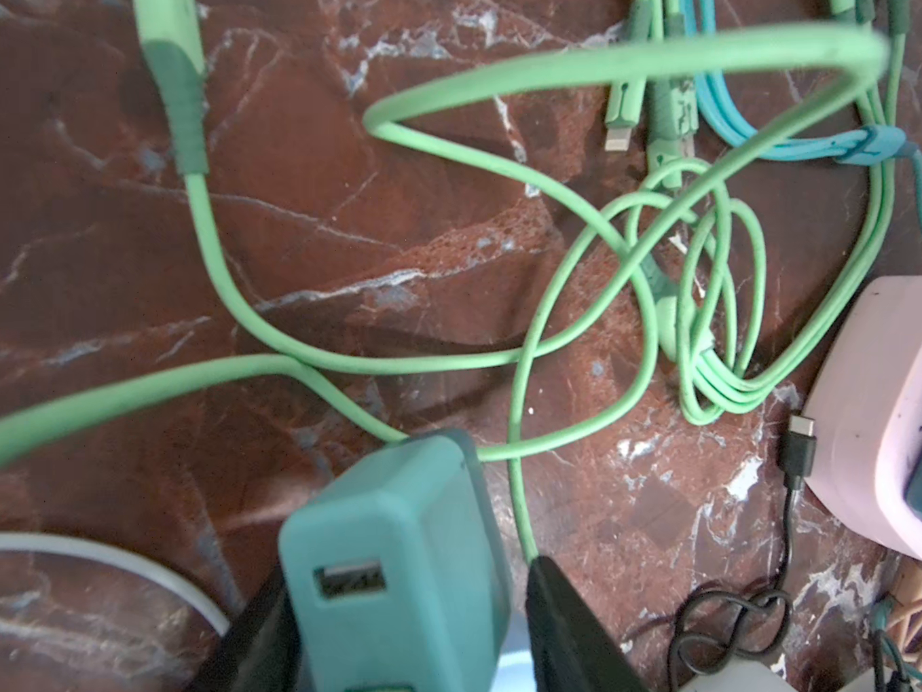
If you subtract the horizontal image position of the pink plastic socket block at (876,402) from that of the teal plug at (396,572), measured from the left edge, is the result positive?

no

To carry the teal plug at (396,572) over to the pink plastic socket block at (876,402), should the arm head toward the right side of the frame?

yes

